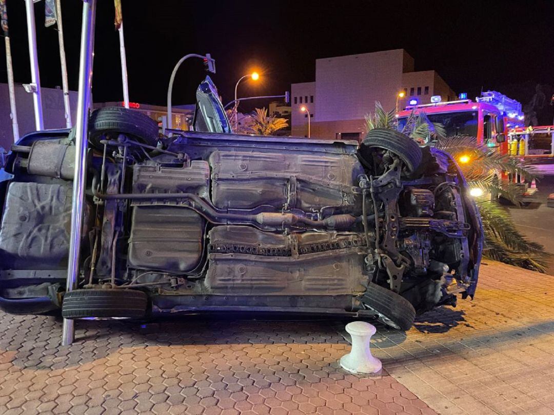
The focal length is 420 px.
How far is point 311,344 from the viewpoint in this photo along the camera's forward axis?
168 inches

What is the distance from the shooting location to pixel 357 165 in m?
4.53

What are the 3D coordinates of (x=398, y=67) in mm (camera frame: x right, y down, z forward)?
(12859, -14844, 45031)

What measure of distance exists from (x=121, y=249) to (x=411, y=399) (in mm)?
2831

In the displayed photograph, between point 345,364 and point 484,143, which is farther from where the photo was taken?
point 484,143

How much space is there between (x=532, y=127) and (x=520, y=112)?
46.4 inches

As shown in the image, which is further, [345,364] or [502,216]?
[502,216]

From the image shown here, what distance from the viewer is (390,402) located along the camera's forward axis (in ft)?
10.6

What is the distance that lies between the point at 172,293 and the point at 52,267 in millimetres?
1147

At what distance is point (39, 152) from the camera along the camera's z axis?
4055 millimetres

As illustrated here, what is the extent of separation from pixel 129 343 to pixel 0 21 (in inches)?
618

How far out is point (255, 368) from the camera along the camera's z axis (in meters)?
3.70

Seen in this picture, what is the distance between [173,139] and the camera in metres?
4.37

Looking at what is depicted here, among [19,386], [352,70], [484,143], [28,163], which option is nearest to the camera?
[19,386]

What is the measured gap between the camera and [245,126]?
40000 mm

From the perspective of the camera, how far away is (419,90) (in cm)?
4441

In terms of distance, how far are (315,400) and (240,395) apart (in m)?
0.57

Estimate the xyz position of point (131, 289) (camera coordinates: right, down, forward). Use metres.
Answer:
(-1.33, 0.75, 3.90)

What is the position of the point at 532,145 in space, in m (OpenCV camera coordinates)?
(11.74, -2.85, 19.50)

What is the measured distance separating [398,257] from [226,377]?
1.97 m

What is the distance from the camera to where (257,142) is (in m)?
4.50

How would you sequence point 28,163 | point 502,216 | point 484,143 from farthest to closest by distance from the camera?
1. point 484,143
2. point 502,216
3. point 28,163
